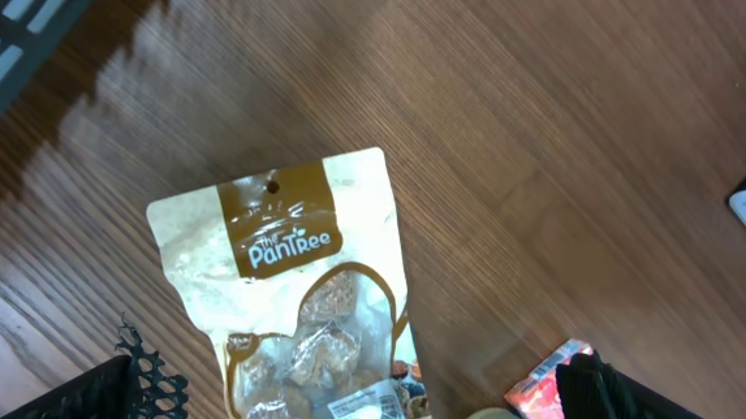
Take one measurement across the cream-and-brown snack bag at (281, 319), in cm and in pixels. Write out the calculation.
Physical size ≈ 13.7 cm
Edge pixels: (211, 338), (405, 287)
Size in the image = sqrt((405 - 211)^2 + (338 - 287)^2) = 201 px
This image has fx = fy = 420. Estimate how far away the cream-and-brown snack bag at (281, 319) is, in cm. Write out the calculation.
Depth = focal length * physical size / size in the image = 420 * 13.7 / 201 = 28.6 cm
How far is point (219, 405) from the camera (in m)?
0.292
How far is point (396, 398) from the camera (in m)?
0.281
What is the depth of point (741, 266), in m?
0.371
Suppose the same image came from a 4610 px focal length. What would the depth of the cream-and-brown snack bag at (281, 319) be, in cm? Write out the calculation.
Depth = focal length * physical size / size in the image = 4610 * 13.7 / 201 = 314.2 cm
